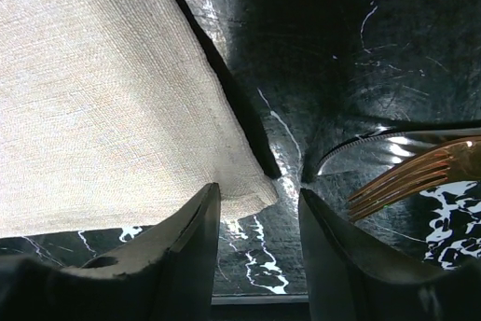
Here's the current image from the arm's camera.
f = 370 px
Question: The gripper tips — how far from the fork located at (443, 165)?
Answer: 71 mm

